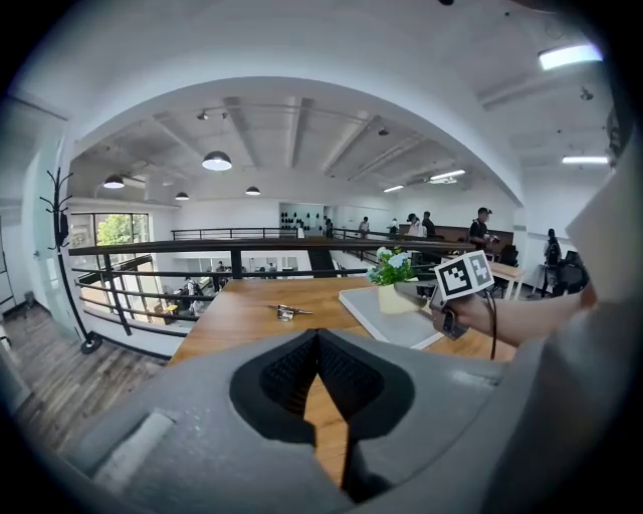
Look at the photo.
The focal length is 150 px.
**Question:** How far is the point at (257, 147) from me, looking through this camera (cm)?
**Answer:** 442.1

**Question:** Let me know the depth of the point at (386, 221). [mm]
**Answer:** 7296

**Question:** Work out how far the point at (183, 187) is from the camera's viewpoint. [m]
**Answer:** 5.237

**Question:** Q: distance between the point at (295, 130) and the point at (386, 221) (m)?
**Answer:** 5.846

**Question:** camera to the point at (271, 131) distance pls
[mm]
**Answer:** 3627

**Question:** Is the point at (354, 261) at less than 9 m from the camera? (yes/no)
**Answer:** yes

